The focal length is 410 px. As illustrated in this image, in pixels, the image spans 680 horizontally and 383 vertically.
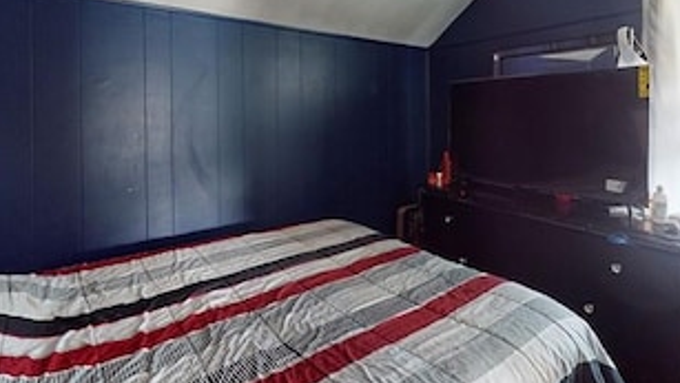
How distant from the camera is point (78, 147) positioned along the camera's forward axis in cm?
196

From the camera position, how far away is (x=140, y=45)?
80.1 inches

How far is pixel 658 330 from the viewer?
182 centimetres

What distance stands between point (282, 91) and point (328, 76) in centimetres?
40

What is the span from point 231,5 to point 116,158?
1036 millimetres

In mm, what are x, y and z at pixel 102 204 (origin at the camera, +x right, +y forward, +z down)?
(-1181, 2078, 31)

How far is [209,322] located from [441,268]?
92cm

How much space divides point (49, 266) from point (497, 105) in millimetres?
2490

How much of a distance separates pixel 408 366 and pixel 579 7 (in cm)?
225

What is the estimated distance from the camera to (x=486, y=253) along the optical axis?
2454 millimetres

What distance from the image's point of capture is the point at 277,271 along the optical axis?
71.0 inches

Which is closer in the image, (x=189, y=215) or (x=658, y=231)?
(x=658, y=231)

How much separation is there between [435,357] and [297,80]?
6.39ft

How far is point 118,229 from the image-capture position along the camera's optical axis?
214 cm

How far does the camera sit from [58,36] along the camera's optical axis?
1.83 metres

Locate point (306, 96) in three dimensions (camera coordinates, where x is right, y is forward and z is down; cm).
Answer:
(-23, 273, -68)

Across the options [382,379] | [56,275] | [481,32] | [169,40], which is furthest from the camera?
[481,32]

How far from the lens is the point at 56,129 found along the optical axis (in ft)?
6.23

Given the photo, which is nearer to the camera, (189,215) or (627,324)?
(627,324)

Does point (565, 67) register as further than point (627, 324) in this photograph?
Yes

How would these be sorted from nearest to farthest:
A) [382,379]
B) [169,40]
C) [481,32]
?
[382,379] < [169,40] < [481,32]

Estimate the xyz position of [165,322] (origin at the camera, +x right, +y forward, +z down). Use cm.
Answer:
(-57, 143, 39)

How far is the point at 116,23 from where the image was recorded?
195cm
